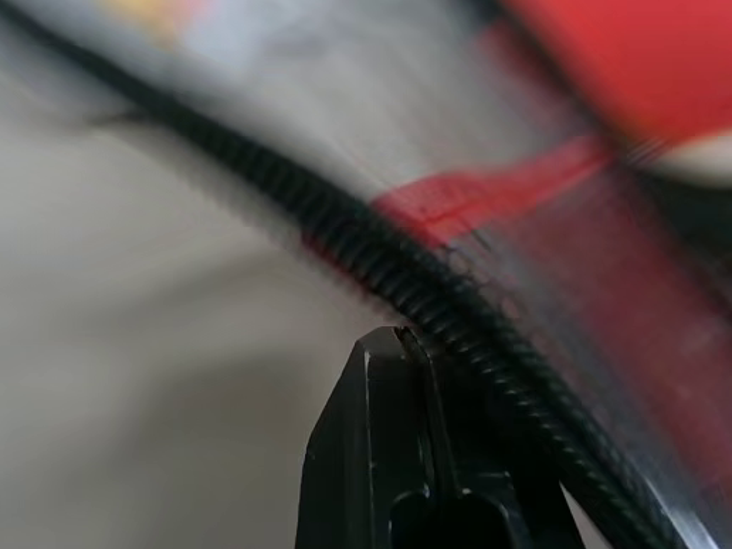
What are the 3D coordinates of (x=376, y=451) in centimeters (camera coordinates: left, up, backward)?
(-0.1, -2.0, -6.1)

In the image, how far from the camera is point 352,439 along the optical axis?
2.54 inches

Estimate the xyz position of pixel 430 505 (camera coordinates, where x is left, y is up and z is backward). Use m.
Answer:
(-0.007, -0.025, -0.058)

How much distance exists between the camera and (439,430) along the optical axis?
0.06 metres

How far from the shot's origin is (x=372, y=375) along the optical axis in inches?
2.81

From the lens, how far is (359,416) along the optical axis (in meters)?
0.07

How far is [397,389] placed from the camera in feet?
0.23

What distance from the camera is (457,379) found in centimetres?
6.9

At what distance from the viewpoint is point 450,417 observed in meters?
0.07

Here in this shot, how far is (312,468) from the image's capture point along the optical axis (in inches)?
2.67

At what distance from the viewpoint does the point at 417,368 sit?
72 mm

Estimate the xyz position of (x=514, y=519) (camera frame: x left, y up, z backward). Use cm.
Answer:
(-1.5, -2.5, -5.6)
